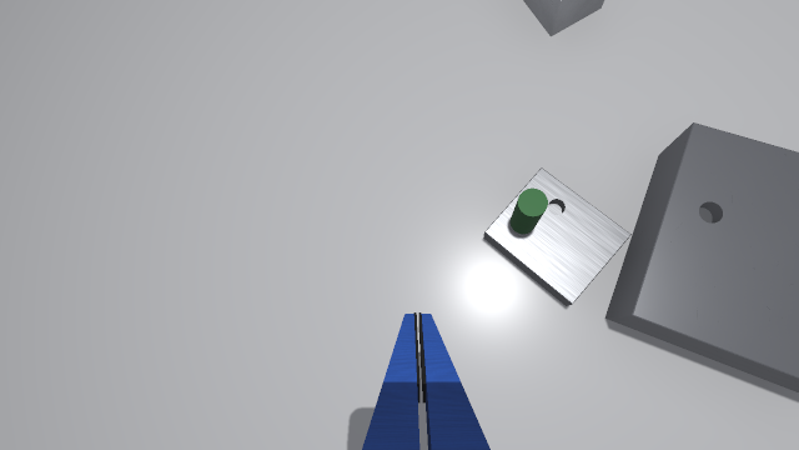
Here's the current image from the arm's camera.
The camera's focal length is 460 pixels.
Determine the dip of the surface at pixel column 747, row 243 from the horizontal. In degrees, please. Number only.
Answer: 0
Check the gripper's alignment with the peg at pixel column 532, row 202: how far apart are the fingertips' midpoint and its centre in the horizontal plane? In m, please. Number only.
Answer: 0.086
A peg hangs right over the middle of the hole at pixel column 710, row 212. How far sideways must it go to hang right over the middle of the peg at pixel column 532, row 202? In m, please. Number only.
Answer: 0.096
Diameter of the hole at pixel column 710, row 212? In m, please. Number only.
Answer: 0.012
